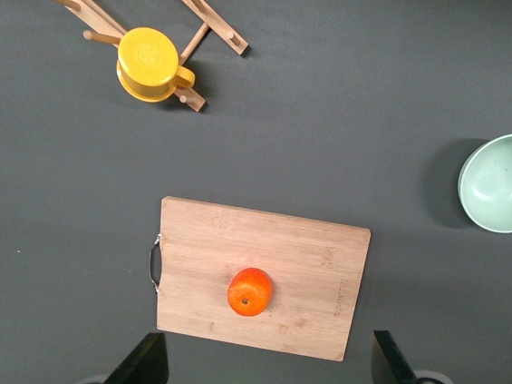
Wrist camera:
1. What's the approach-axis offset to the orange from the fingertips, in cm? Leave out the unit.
35.3
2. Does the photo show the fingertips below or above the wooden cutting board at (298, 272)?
below
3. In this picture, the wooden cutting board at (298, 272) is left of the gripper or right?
right
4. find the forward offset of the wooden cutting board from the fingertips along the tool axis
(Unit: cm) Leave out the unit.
40.1
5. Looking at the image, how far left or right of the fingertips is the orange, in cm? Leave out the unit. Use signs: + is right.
-5.6
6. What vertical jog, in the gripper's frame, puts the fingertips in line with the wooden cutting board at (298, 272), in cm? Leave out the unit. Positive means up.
-5.5
